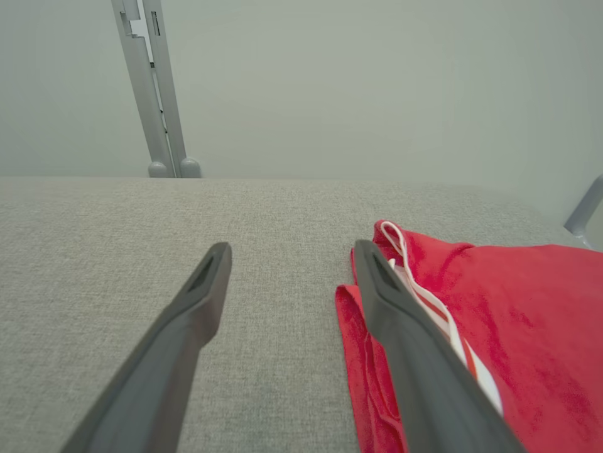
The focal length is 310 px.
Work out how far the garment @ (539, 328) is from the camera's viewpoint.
16.6 centimetres
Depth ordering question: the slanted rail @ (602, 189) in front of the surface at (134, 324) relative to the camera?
no
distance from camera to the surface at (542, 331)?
16.4 centimetres
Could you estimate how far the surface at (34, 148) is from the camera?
59.1 centimetres
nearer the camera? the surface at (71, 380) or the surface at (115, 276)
the surface at (71, 380)
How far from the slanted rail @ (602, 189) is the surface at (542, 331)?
83.2 centimetres
